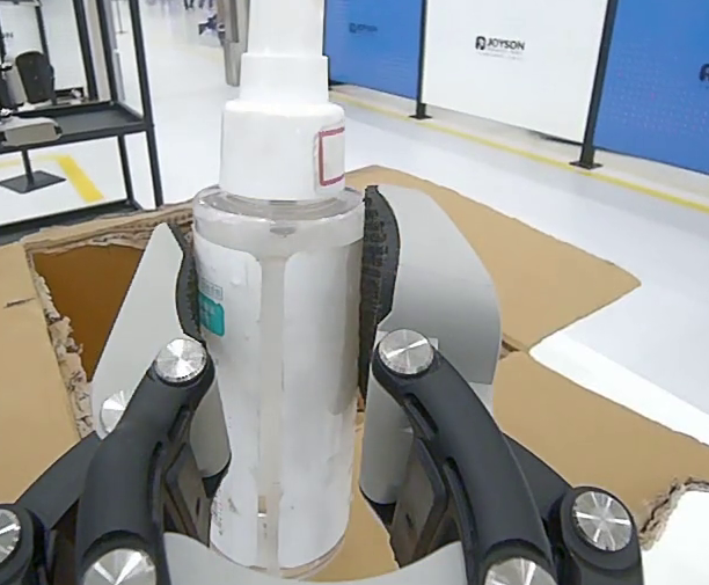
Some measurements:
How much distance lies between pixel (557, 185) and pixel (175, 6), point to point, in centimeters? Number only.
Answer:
440.8
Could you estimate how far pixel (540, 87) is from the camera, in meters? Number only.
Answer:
3.169
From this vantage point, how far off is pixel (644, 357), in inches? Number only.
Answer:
64.9
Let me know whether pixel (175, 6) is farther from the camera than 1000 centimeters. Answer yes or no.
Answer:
No
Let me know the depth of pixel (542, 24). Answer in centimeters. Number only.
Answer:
301.1
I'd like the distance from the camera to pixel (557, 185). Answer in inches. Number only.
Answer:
108.7
